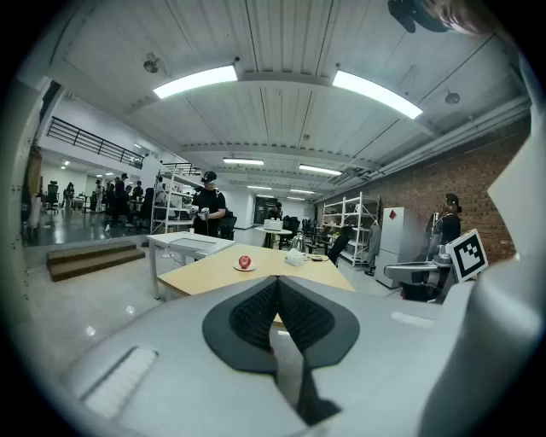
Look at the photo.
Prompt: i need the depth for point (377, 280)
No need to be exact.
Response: 2.1 meters.

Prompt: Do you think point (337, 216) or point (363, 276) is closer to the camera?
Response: Point (363, 276).

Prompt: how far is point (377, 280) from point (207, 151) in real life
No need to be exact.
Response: 5.2 meters.

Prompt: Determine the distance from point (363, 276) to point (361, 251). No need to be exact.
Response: 0.7 meters.

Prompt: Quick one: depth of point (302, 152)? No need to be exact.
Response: 3.0 meters.

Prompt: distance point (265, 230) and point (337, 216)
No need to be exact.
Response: 3.1 meters.

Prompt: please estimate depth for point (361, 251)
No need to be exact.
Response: 2.9 meters.

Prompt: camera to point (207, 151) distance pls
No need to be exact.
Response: 3.1 meters.

